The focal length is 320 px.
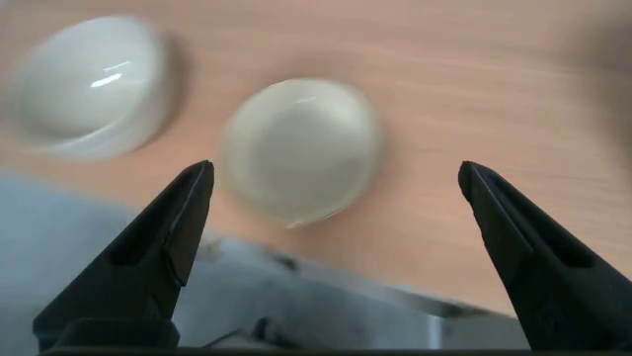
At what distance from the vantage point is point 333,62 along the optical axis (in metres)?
0.318

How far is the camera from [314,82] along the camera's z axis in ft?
0.983

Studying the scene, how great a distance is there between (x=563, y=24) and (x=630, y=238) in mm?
214

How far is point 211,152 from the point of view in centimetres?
28.4

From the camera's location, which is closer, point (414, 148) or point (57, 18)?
point (414, 148)

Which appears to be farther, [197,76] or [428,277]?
[197,76]

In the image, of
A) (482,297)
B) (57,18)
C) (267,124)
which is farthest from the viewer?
(57,18)

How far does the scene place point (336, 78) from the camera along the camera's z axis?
308mm

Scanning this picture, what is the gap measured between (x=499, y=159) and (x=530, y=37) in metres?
0.146

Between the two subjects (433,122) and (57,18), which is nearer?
(433,122)

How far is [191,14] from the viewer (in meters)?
0.375

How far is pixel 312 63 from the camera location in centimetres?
32.0

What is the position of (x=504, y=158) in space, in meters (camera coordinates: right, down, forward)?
(0.150, -0.014, 0.255)

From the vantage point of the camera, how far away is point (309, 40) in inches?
13.20

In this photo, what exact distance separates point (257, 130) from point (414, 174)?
0.458ft

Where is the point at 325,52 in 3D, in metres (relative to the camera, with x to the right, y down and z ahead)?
(0.011, -0.124, 0.325)

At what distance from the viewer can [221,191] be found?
0.880 feet

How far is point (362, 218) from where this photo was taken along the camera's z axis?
0.806 feet

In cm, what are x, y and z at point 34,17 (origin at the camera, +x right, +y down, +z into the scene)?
(-35.0, -19.8, 40.3)

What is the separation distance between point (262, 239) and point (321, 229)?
0.046m

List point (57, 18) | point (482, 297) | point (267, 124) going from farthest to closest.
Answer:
point (57, 18) → point (267, 124) → point (482, 297)

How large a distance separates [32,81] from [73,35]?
58mm

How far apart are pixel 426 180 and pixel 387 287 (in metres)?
0.087
